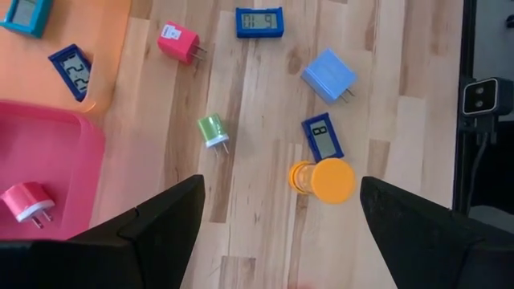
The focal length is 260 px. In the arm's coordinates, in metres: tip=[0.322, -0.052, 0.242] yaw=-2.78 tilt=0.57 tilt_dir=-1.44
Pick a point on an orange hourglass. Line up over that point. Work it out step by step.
Orange hourglass: pixel (323, 178)
Going straight down, the gripper lands at: (241, 197)
Gap right in the picture ≈ 0.070 m
Gap up in the picture ≈ 0.016 m
Picture right, in the arm's axes = (cos(yaw), sin(yaw)) = (cos(-2.78), sin(-2.78)) = (-0.935, -0.354)
Picture up, in the arm's axes = (-sin(yaw), cos(yaw)) = (0.354, -0.935)
Move = gap right × picture right + gap up × picture up = 0.070 × (-0.935, -0.354) + 0.016 × (0.354, -0.935) = (-0.060, -0.040) m
New position = tip + move = (0.322, -0.052) + (-0.060, -0.040) = (0.262, -0.092) m
Length of the move = √((-0.060)² + (-0.040)²) = 0.072 m
Lined up to begin with (within 0.02 m)? 0.072 ≥ 0.02, so no
